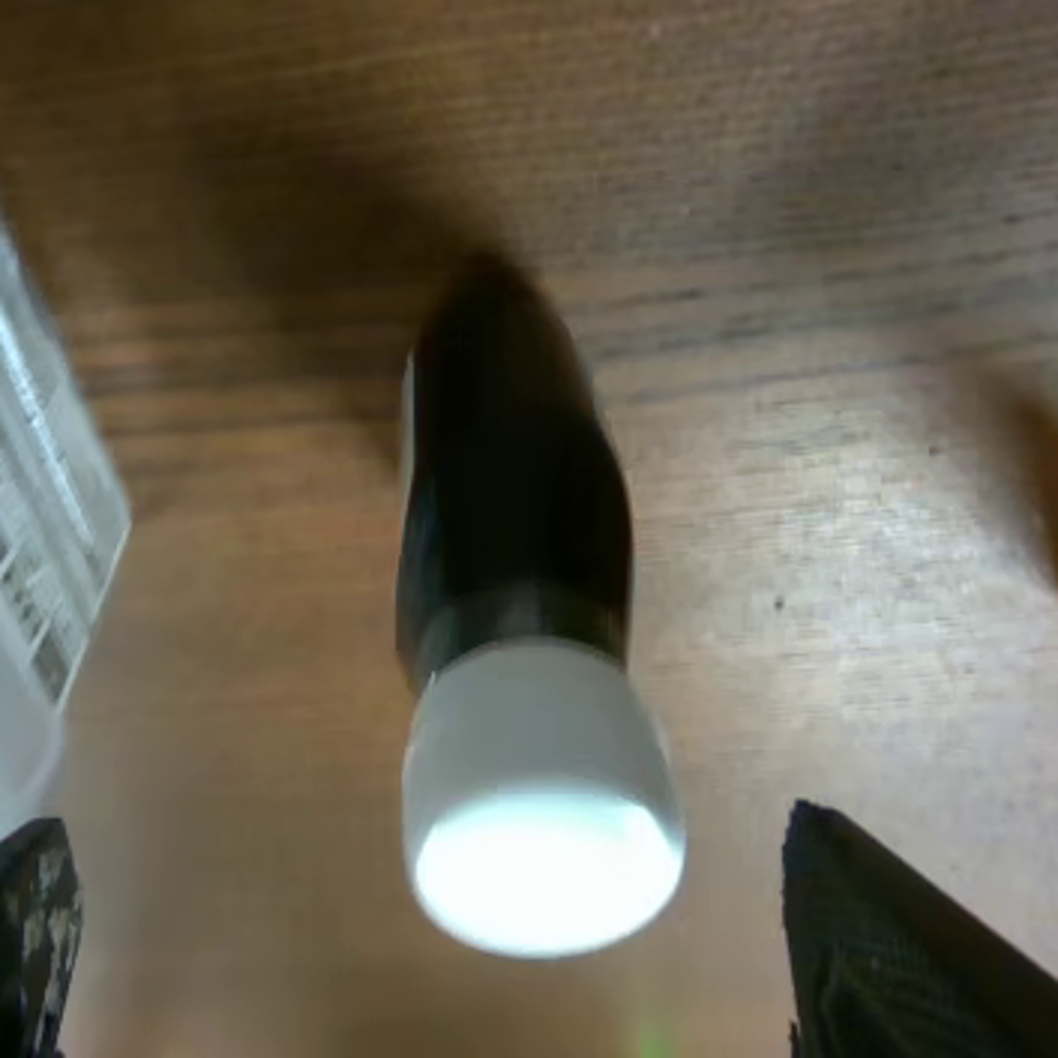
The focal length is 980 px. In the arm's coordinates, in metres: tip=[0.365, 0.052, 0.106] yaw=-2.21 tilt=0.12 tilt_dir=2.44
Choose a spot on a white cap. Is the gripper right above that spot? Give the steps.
White cap: pixel (543, 834)
Where the gripper would land: (393, 765)
Offset right in the picture ≈ 0.016 m
Offset up in the picture ≈ 0.001 m
Picture right, in the arm's axes = (cos(yaw), sin(yaw)) = (cos(-2.21), sin(-2.21)) = (-0.597, -0.803)
Picture up, in the arm's axes = (-sin(yaw), cos(yaw)) = (0.803, -0.597)
Move = offset right × picture right + offset up × picture up = 0.016 × (-0.597, -0.803) + 0.001 × (0.803, -0.597) = (-0.009, -0.013) m
Target = tip + move = (0.365, 0.052) + (-0.009, -0.013) = (0.356, 0.039) m
Length of the move = √((-0.009)² + (-0.013)²) = 0.016 m
Lined up (within 0.02 m)? 0.016 < 0.02, so yes
